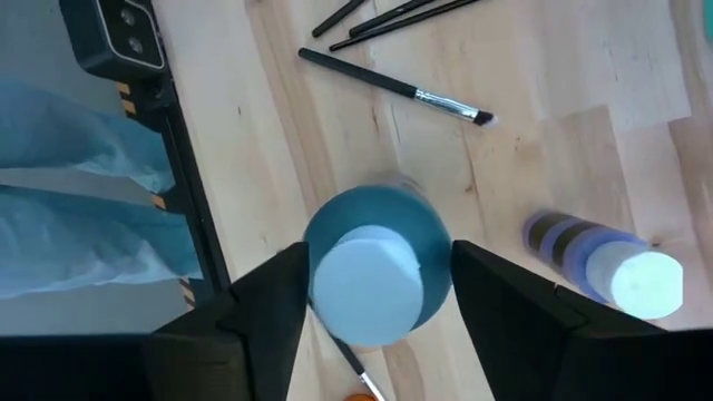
the purple-striped bottle at [607, 262] left/right of gripper:
Right
wrist-cam vertical offset from the tool axis to the purple-striped bottle at [607, 262]:
Down: 2 cm
depth to the white cap at [367, 283]:
9 cm
gap fingertips the teal white-capped bottle at [378, 262]:
2 cm
